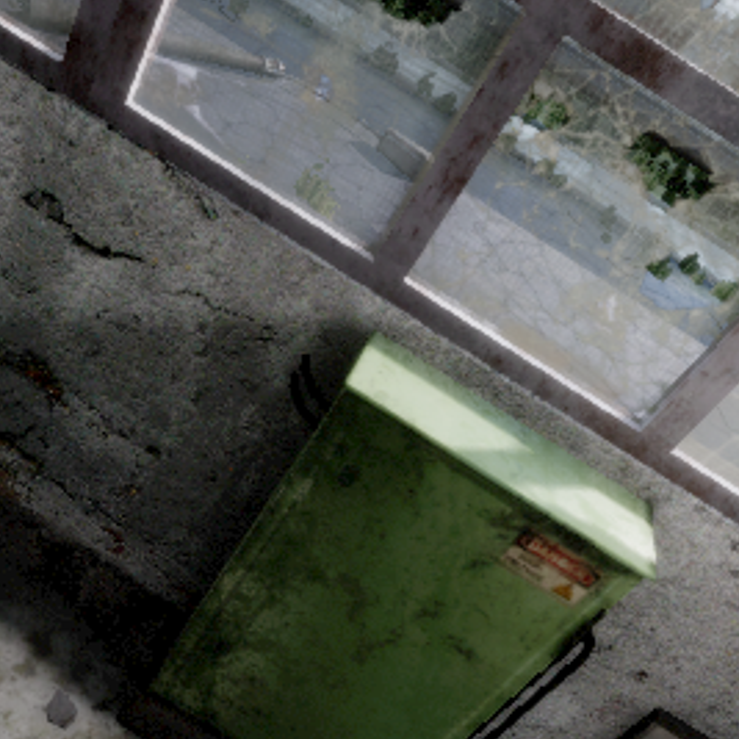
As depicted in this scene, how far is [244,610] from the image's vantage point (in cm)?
391

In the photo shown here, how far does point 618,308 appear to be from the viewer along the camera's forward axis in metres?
13.6

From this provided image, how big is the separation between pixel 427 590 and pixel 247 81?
10.8 m

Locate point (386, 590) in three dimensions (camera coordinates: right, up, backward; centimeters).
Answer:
(6, -93, -367)

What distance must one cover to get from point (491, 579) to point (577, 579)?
330 millimetres

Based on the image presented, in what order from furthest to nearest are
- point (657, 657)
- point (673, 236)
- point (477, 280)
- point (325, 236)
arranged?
1. point (673, 236)
2. point (477, 280)
3. point (657, 657)
4. point (325, 236)

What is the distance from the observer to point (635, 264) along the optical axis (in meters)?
15.5

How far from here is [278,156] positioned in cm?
1142

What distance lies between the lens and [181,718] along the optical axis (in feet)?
14.2

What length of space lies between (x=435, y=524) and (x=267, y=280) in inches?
47.7

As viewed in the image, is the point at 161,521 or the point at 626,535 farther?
the point at 161,521

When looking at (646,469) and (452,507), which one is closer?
(452,507)

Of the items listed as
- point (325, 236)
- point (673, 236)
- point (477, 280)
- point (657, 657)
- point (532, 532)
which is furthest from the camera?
point (673, 236)

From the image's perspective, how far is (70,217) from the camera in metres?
3.77

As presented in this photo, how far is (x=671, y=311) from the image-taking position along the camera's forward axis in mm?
14801

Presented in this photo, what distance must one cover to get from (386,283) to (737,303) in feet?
50.1

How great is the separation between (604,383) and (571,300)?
200 cm

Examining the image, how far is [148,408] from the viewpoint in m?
4.12

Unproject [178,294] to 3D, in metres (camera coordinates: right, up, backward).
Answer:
(-0.83, 0.31, -3.81)

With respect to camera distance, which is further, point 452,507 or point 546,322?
point 546,322

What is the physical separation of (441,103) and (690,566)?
14139 millimetres

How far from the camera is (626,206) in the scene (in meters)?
18.6

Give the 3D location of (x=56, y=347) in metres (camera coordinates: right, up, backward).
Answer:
(-1.47, 0.09, -4.09)
